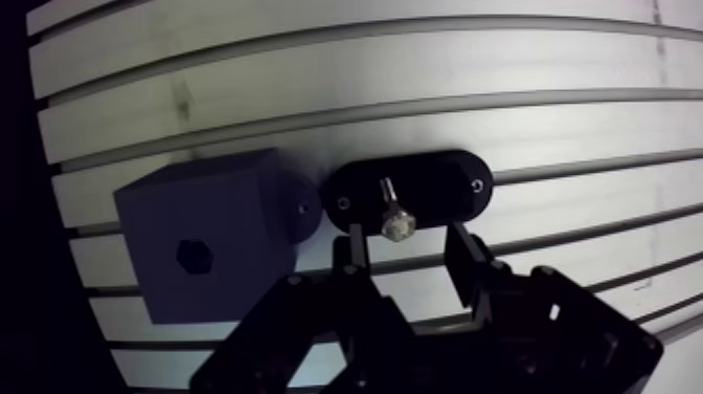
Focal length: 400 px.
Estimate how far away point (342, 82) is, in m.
0.229
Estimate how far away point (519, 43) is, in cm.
22.1
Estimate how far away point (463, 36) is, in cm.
22.1
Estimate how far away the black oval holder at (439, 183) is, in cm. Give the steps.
Actual size ≈ 10.5 cm
Edges: (322, 204), (492, 181)
Size in the image = √((492 − 322)² + (204 − 181)²) = 172 px
Depth = focal length × actual size ÷ size in the image = 400 × 10.5 ÷ 172 = 24.4 cm
